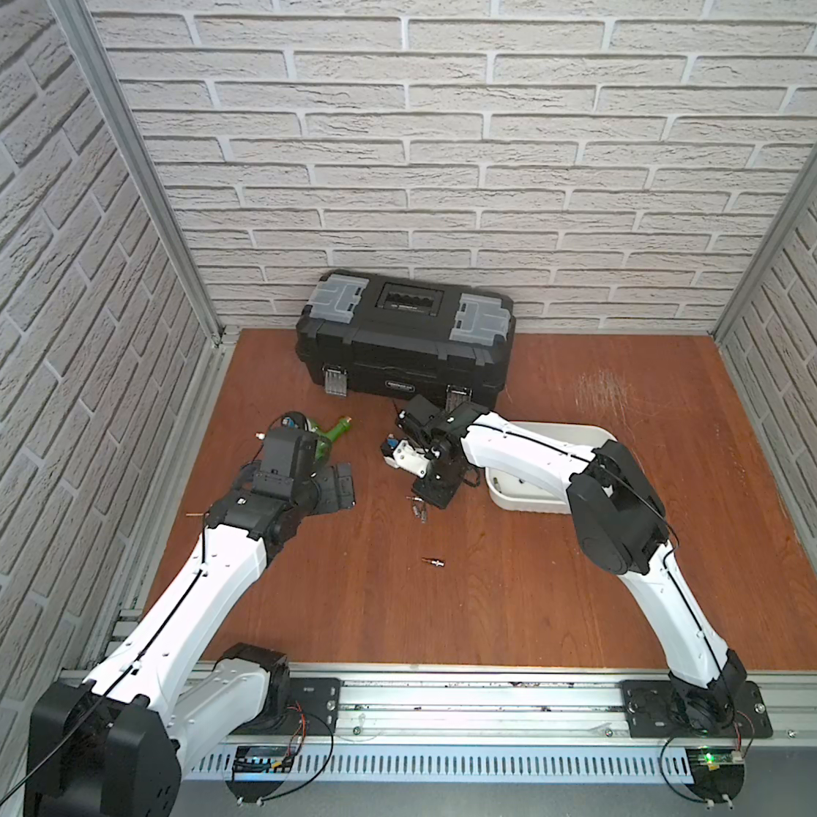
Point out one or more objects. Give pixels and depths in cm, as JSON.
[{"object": "black plastic toolbox", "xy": [381, 335], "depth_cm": 98.5}]
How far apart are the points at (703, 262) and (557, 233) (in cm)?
33.2
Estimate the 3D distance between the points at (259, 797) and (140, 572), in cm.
41.3
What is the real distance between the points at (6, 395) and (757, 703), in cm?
109.0
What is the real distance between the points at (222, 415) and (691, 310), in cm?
106.3
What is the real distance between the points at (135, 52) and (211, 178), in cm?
21.3
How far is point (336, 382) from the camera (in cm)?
107.7
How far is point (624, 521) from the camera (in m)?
0.593
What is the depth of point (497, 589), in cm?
87.0
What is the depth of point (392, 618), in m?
0.831
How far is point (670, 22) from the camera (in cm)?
78.1
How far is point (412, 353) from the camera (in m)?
0.982
